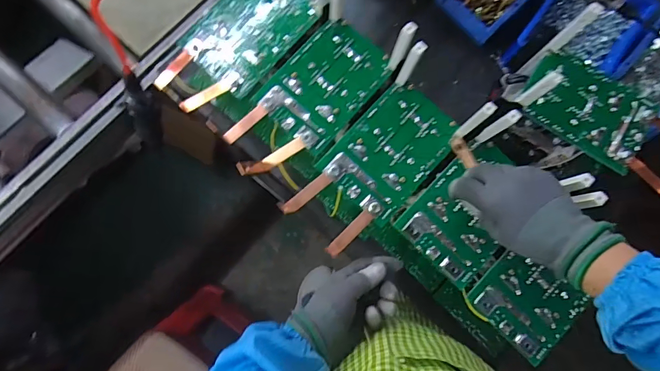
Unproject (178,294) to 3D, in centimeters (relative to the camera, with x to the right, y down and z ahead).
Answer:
(-50.2, 36.2, 132.6)

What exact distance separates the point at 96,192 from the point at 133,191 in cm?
10.2

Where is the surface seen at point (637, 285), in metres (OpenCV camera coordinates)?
(0.244, 0.079, 0.318)

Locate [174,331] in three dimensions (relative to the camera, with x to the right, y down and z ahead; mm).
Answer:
(-354, 332, 910)

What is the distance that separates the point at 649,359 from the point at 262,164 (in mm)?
423

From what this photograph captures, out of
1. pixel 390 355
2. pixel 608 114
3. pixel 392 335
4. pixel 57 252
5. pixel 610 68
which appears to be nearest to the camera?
pixel 390 355

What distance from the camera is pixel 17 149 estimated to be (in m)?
0.911

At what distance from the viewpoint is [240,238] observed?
1348mm

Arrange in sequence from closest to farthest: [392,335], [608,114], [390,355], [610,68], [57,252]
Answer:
[390,355] → [392,335] → [608,114] → [610,68] → [57,252]

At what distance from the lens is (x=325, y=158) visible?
0.500 meters

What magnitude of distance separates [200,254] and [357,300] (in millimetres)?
1002

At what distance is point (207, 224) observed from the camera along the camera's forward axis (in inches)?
51.98

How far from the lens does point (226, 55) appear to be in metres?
0.517

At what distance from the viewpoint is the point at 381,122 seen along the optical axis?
509 millimetres

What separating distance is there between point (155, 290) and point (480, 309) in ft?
3.720

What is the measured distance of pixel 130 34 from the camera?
25.71 inches

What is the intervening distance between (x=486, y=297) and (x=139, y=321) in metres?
1.163

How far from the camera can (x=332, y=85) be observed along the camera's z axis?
1.686 ft

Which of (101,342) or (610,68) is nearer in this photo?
(610,68)

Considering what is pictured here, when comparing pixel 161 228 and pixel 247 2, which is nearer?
pixel 247 2

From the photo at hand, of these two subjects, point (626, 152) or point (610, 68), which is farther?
point (610, 68)

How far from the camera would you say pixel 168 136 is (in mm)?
1162

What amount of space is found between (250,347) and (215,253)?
40.03 inches
